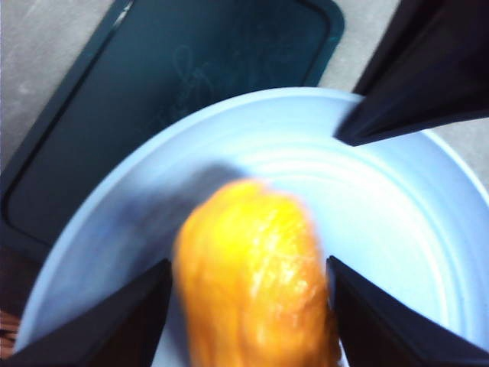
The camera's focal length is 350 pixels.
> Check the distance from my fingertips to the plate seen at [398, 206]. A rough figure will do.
Approximately 0.08 metres
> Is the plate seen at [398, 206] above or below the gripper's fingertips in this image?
Above
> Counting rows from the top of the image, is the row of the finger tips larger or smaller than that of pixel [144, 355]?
Smaller
